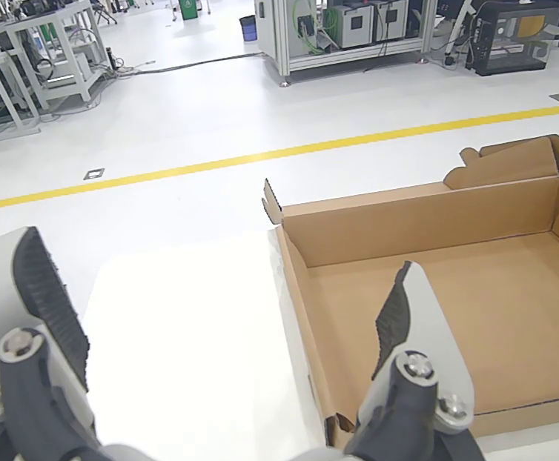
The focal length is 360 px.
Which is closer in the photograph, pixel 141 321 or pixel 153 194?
pixel 141 321

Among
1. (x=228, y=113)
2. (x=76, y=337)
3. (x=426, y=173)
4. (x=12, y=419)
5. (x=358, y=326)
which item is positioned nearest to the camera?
(x=12, y=419)

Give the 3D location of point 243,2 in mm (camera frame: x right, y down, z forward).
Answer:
(-550, -3549, 5561)

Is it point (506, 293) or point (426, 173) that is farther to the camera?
point (426, 173)

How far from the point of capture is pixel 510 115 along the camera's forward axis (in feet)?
7.412

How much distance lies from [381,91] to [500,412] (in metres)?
2.754

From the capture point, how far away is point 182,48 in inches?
175.91

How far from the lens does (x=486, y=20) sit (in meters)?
2.708

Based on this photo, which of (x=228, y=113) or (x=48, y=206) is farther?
(x=228, y=113)

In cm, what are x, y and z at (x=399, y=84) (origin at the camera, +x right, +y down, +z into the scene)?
(85.3, -104.8, 274.6)

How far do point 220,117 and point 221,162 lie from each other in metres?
0.684

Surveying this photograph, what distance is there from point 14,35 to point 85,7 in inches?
37.76

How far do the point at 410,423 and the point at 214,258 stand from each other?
0.395 meters

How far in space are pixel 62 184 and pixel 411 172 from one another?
2043mm

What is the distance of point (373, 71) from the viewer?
3008 mm

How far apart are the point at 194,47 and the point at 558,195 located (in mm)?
4835

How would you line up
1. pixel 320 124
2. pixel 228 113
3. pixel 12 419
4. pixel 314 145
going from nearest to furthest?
1. pixel 12 419
2. pixel 314 145
3. pixel 320 124
4. pixel 228 113

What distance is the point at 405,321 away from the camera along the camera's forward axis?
100mm

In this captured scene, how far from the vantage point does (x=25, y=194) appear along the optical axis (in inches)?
80.14

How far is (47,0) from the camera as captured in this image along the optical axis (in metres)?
3.105

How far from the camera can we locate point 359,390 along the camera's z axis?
0.305m

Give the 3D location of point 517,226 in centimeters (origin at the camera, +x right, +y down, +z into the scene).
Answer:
(26.8, -0.4, 44.1)

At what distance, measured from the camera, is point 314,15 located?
290.2 cm
